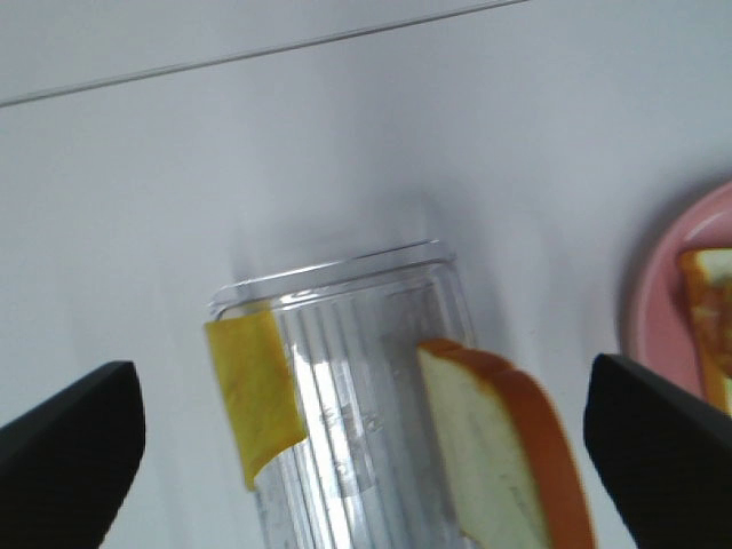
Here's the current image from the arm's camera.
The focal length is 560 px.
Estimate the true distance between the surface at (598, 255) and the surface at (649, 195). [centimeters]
5 cm

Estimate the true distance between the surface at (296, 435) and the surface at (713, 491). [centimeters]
28 cm

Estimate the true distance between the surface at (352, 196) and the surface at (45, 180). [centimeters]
19 cm

